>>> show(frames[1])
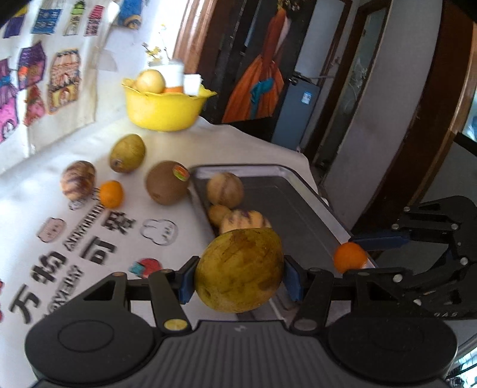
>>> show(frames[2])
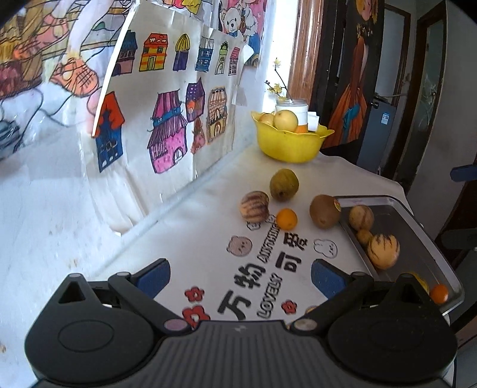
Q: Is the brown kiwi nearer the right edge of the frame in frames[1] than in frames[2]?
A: no
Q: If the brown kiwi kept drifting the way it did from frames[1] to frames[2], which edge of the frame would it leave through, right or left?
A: right
